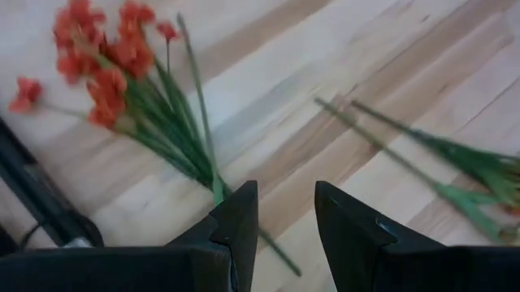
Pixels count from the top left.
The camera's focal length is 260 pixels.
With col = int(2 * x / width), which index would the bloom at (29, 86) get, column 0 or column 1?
Column 0

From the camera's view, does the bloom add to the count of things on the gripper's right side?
No

